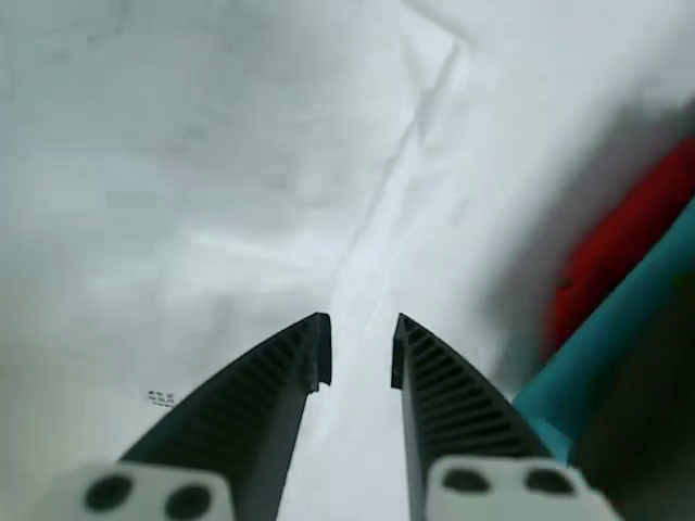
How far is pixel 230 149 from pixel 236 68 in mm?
26

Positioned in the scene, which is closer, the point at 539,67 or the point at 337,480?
the point at 539,67

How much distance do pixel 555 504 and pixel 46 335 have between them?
18.3 centimetres

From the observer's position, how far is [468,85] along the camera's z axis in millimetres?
164

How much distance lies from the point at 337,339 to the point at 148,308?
2.79 inches

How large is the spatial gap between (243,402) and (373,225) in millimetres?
93

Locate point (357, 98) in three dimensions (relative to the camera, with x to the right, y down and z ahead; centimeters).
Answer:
(-0.1, -5.5, 16.4)

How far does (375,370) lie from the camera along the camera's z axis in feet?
0.629

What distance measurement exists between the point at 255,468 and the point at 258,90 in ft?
0.404

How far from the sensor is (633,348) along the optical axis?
0.487ft

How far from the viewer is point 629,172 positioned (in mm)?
173

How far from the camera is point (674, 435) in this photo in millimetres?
129

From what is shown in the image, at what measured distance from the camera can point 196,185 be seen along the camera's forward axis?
0.558 feet

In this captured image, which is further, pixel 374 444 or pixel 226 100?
pixel 374 444

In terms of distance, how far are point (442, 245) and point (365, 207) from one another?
32mm

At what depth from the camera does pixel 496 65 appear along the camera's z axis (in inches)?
6.42

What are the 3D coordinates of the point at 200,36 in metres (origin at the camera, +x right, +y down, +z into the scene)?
(-0.051, -0.072, 0.158)

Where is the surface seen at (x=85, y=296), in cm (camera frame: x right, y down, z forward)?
(-10.0, 1.3, 17.9)

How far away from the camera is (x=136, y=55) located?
0.520 feet

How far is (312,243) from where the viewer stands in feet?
0.581

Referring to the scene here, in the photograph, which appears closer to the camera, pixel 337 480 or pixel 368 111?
pixel 368 111
